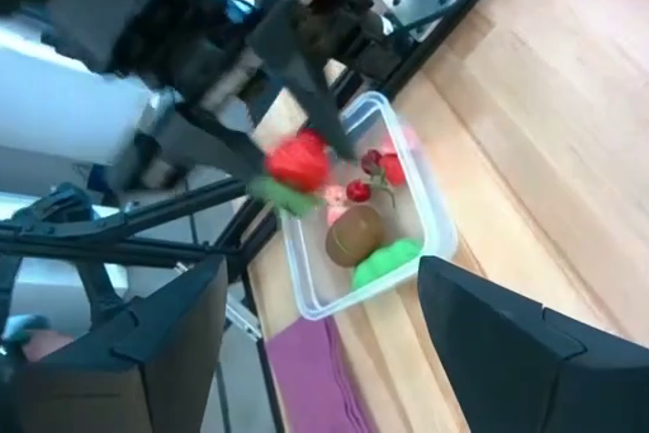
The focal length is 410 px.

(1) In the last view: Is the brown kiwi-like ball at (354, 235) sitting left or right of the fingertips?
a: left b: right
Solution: b
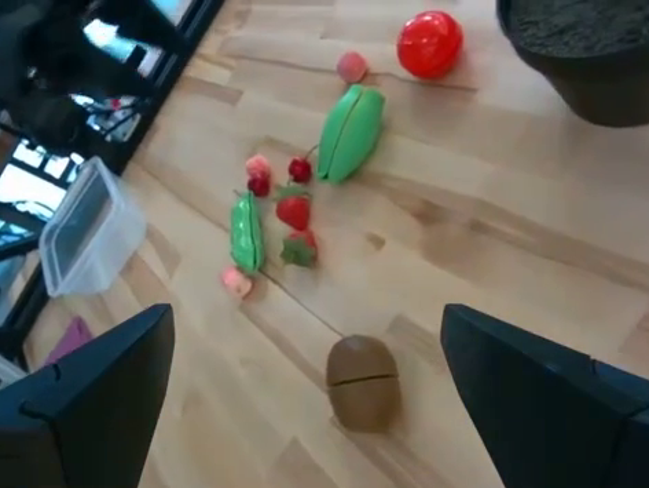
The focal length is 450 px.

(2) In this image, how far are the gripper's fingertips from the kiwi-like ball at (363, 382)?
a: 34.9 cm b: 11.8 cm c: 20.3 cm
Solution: c
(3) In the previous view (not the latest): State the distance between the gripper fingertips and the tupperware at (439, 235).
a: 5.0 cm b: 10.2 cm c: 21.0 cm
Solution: c
